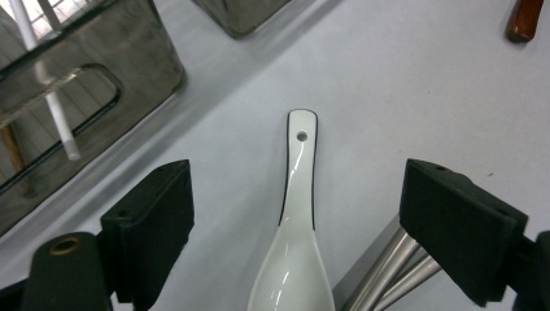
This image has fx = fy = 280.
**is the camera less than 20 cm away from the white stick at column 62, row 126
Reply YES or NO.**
YES

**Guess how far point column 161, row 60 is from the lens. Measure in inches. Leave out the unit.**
5.4

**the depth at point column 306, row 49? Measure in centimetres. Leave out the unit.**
17.8

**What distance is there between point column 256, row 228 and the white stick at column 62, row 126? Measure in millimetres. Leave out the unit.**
104

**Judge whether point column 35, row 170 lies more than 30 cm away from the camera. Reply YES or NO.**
NO

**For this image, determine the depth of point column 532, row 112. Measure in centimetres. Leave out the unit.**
17.6

